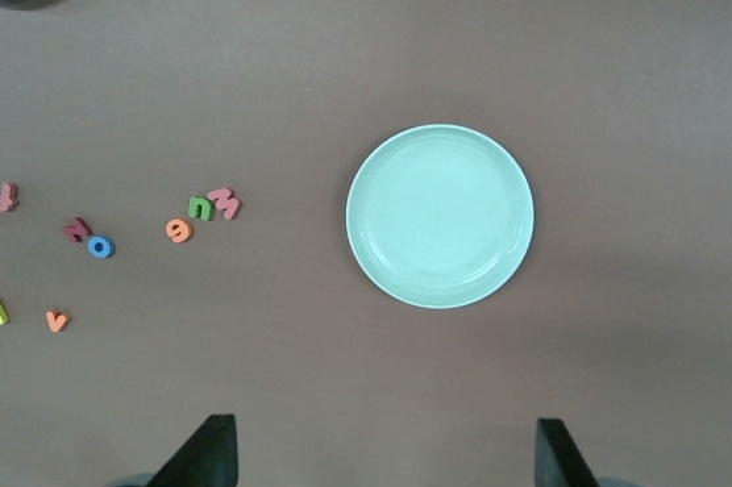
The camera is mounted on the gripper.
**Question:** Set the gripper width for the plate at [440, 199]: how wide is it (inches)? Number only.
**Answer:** 7.7

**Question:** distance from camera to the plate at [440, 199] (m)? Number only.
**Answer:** 0.553

